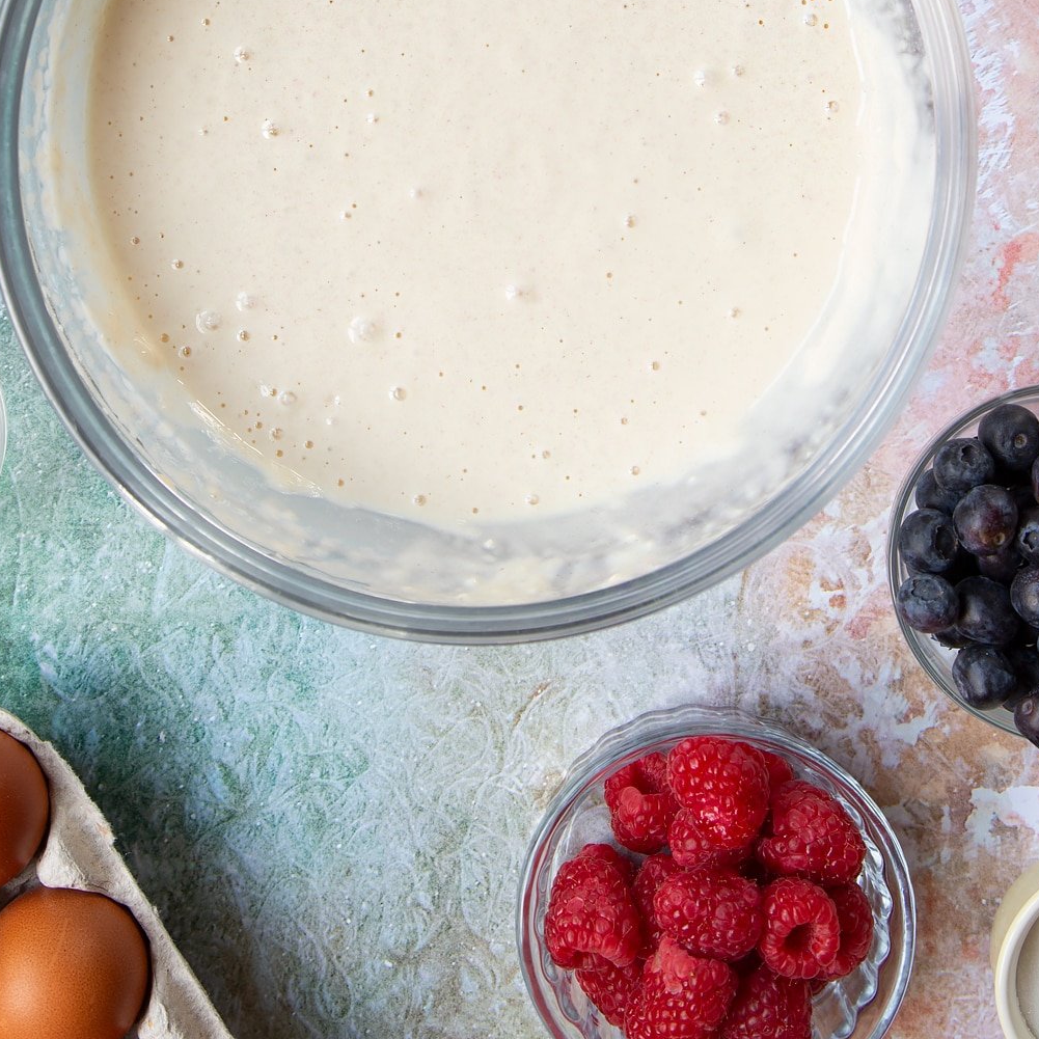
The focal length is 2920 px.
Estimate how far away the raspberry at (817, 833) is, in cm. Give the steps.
Edges: (758, 840), (859, 873)
Physical size ≈ 2.5 cm
Size in the image = √((859 - 758)² + (873 - 840)²) = 106 px
Depth = focal length · physical size / size in the image = 2920 · 2.5 / 106 = 68.9 cm
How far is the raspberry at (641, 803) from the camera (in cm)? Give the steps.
Edges: (632, 761), (656, 852)
Physical size ≈ 2.2 cm
Size in the image = √((656 - 632)² + (852 - 761)²) = 94 px
Depth = focal length · physical size / size in the image = 2920 · 2.2 / 94 = 68.3 cm
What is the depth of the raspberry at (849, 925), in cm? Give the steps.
Edges: (851, 883), (846, 976)
Physical size ≈ 2.2 cm
Size in the image = √((851 - 846)² + (976 - 883)²) = 93 px
Depth = focal length · physical size / size in the image = 2920 · 2.2 / 93 = 69.1 cm
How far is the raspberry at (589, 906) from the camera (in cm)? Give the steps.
Edges: (605, 844), (606, 960)
Physical size ≈ 2.7 cm
Size in the image = √((606 - 605)² + (960 - 844)²) = 116 px
Depth = focal length · physical size / size in the image = 2920 · 2.7 / 116 = 68.0 cm
